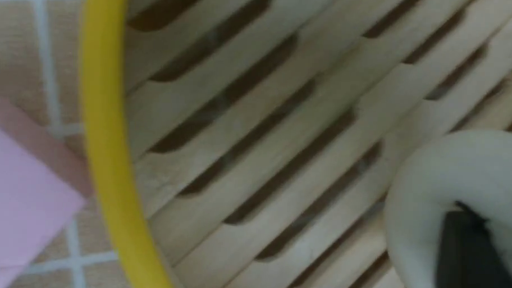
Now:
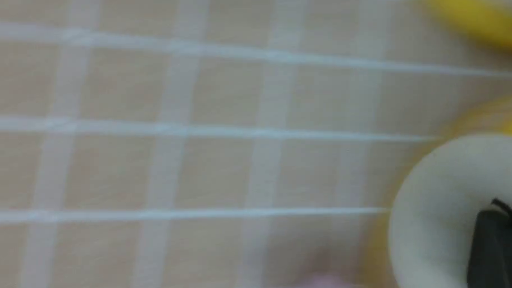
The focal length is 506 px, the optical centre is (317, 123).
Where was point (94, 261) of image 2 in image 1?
out of view
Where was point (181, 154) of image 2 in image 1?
out of view
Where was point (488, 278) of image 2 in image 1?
on the gripper
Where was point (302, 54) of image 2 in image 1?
out of view
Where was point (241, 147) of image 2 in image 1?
out of view
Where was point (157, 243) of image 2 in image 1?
out of view
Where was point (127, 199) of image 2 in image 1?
out of view
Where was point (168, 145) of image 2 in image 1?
out of view
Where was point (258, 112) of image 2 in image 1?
out of view
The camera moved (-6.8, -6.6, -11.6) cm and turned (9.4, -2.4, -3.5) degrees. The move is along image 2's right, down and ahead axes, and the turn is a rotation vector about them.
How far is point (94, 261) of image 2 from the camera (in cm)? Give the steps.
Same point in image 1: out of view, so can't triangulate
Estimated depth ≈ 24.0 cm
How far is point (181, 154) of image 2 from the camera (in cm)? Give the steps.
Same point in image 1: out of view, so can't triangulate
Estimated depth ≈ 25.6 cm
